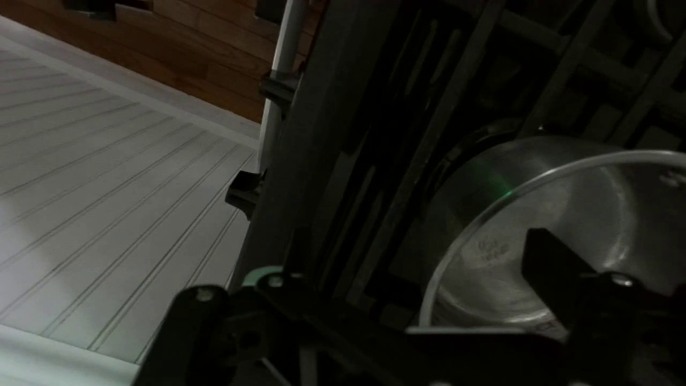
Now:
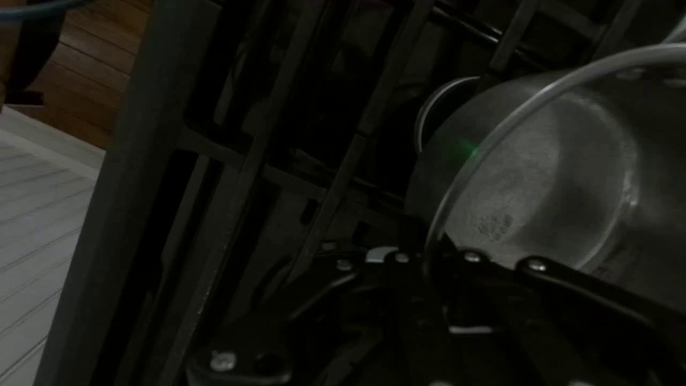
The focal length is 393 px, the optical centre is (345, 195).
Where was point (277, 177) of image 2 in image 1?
[517, 23]
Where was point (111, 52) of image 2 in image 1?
out of view
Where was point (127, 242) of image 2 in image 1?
[346, 107]
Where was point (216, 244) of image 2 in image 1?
[443, 105]
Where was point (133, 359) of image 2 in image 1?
[320, 244]
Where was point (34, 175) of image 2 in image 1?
[111, 108]
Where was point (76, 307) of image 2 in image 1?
[291, 181]
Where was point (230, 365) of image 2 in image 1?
on the gripper
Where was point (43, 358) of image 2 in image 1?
[252, 236]
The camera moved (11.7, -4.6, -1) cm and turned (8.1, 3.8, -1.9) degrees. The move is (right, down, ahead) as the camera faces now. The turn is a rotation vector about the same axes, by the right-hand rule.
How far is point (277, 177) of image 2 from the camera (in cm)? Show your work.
Same point in image 1: (517, 23)
Lens distortion: small
Without the rotation = (517, 23) rotated by (-8.1, -3.8, 1.9) degrees = (484, 94)
Disparity in x = 484 - 277 = 207 px
Pixels from centre = 484 - 345 = 139 px
Depth = (focal length · move right - pixels from centre · move ahead) / disparity = (393 · 11.7 - 139 · (-1)) / 207 = (4598.1 - (-139)) / 207 = 4737.1 / 207 = 22.9 cm
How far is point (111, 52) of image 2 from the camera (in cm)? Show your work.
Same point in image 1: out of view, so can't triangulate
Depth by eye ≈ 110.3 cm
